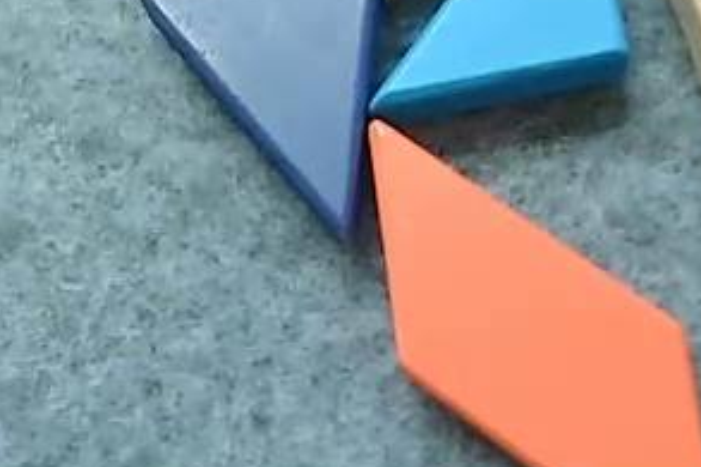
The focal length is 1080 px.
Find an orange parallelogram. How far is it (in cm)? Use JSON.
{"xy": [513, 329], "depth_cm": 13.6}
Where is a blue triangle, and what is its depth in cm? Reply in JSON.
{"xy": [269, 5], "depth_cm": 15.0}
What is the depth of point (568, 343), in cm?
13.4
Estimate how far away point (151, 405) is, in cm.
15.5
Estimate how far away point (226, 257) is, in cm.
15.6
